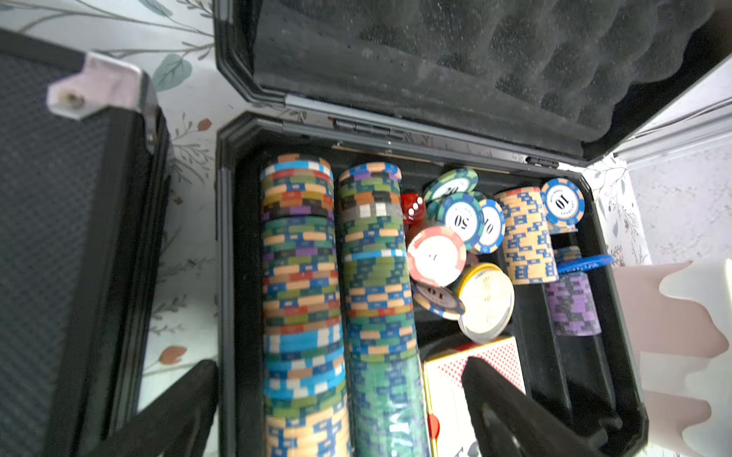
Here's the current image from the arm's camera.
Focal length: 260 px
the surface at (497, 326) distance from viewpoint - 17 centimeters
proximity winner the surface at (302, 27) vs the surface at (365, 95) - The surface at (302, 27)
lens-to-surface at (432, 107) distance - 14 centimeters
measured depth of the surface at (346, 212) - 13 centimeters
nearer the camera, the surface at (190, 115) or the surface at (322, 437) - The surface at (322, 437)
